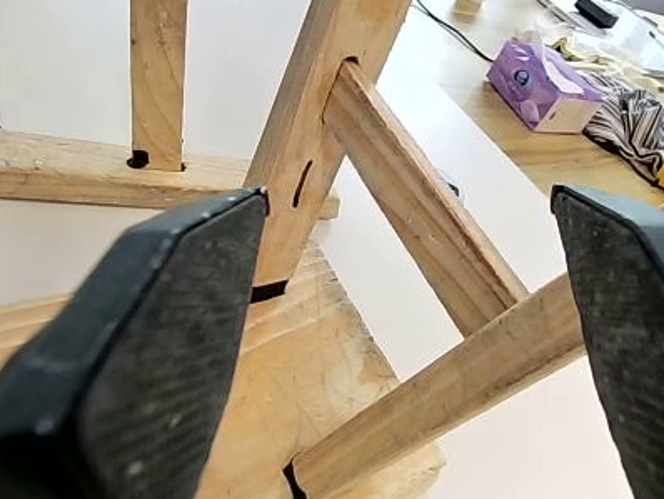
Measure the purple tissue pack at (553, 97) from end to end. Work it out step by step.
Real span ≈ 14.9 cm
Endpoints: (499, 51), (585, 125)
Apparent span = √((585 − 499)² + (125 − 51)²) = 113 px
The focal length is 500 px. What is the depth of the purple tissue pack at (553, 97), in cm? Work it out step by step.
Distance = focal length × real span ÷ apparent span = 500 × 14.9 ÷ 113 = 65.9 cm
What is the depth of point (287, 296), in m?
0.270
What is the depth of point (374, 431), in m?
0.173
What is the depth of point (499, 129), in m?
0.597
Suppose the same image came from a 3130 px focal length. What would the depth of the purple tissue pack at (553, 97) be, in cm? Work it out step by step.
Distance = focal length × real span ÷ apparent span = 3130 × 14.9 ÷ 113 = 412.7 cm
